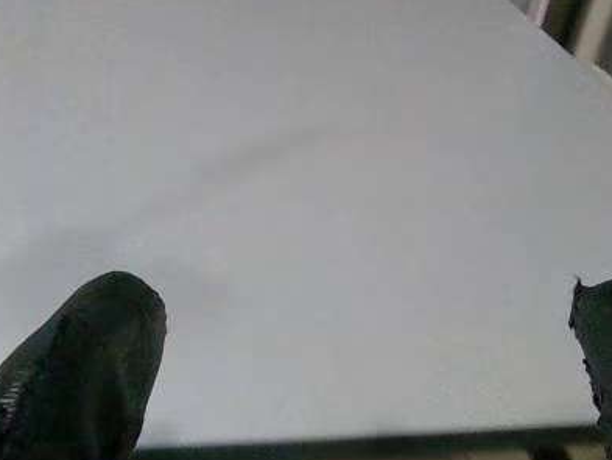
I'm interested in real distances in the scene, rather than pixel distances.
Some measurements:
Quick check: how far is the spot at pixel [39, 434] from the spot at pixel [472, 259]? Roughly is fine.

About 30 cm apart.

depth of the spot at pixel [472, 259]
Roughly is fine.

The camera is 34 cm from the spot at pixel [472, 259].

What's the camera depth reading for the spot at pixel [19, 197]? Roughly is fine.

Roughly 36 cm from the viewpoint.

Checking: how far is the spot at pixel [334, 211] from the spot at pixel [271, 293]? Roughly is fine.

Somewhere around 8 cm.

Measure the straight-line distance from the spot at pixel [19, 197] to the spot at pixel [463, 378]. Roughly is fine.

Roughly 26 cm in a straight line.

